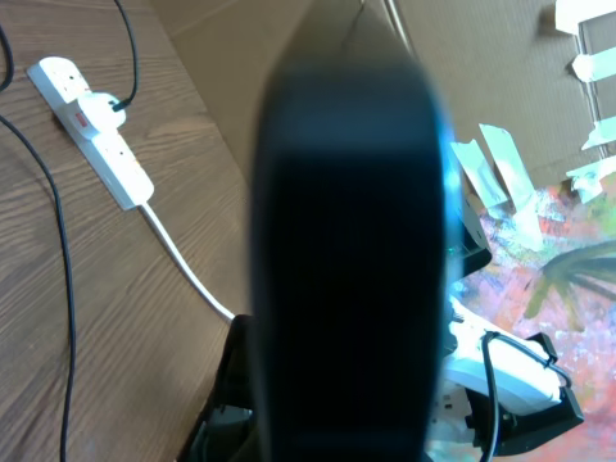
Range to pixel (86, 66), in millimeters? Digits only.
634
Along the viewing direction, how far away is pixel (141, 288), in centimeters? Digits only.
58.1
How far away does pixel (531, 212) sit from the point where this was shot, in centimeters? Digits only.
92.4
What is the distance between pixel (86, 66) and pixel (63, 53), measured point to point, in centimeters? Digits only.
3.6
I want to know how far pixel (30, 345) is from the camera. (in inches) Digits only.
16.8
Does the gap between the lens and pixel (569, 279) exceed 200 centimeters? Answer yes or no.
no
